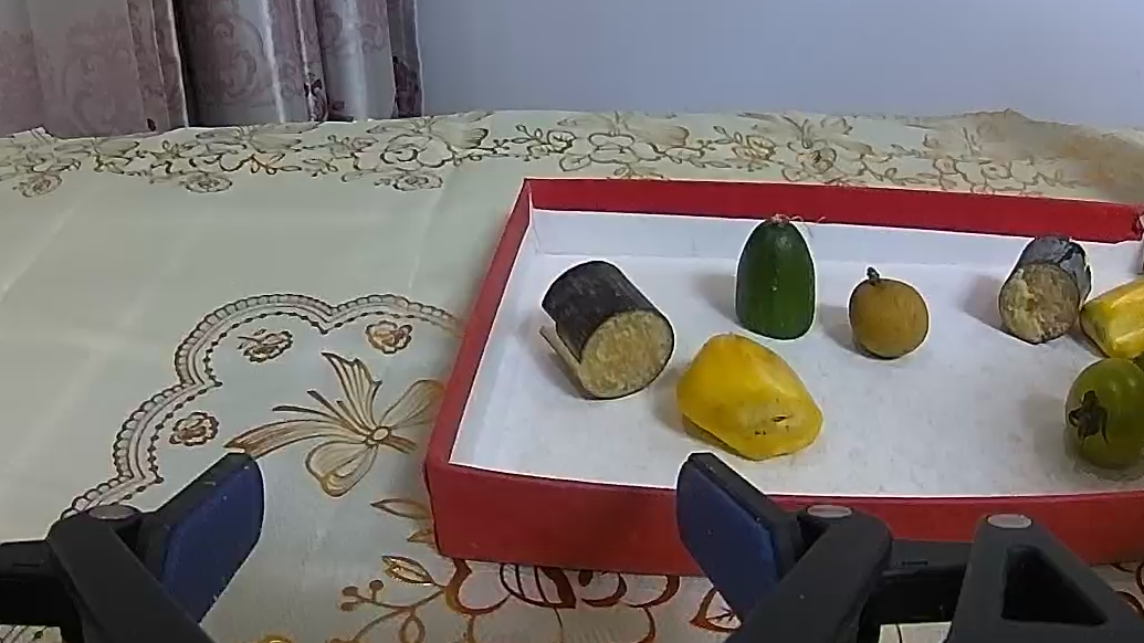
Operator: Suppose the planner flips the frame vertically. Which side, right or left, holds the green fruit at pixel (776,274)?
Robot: Right
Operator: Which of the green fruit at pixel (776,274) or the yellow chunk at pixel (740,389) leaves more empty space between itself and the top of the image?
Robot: The yellow chunk
